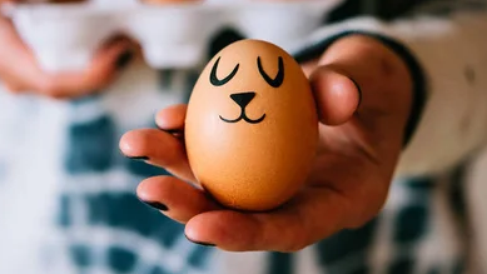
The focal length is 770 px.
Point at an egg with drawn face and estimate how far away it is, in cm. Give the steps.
Location: (252, 126)
Edge pixels: (251, 210), (253, 40)
Size in pixels = √((253 - 251)² + (210 - 40)²) = 170 px
Actual size ≈ 5.6 cm
Depth = focal length × actual size / size in pixels = 770 × 5.6 / 170 = 25.4 cm
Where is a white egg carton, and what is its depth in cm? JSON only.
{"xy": [162, 21], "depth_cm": 35.3}
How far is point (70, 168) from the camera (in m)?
0.405
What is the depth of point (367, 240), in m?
0.412
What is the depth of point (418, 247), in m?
0.425
